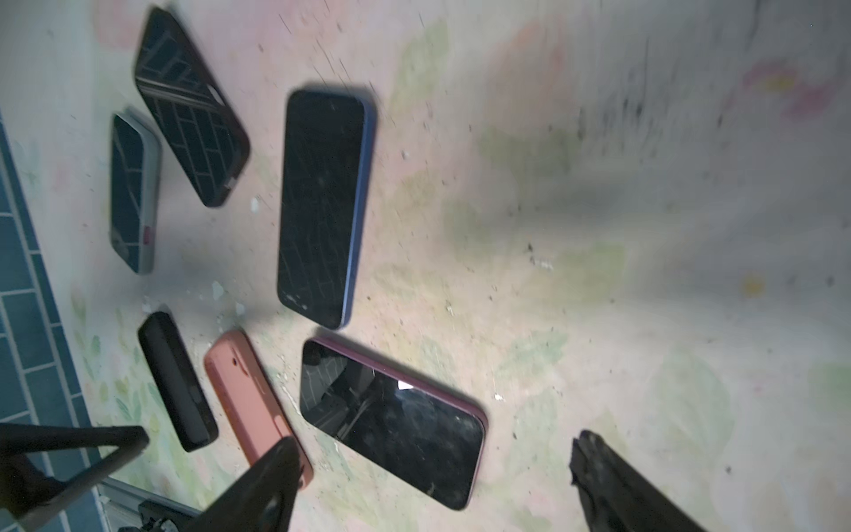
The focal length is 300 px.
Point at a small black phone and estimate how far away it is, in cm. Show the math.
Location: (161, 342)
Opposite edges: (149, 315), (203, 446)
Span in pixels = √((203 − 149)² + (446 − 315)²) = 142 px
Real span ≈ 15.0 cm
Distance from the camera = focal length × real span ÷ span in pixels = 300 × 15.0 ÷ 142 = 31.7 cm
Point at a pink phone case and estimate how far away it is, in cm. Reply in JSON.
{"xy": [246, 396], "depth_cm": 29.1}
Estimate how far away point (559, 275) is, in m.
0.154
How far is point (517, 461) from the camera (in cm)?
18.1
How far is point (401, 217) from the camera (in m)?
0.190
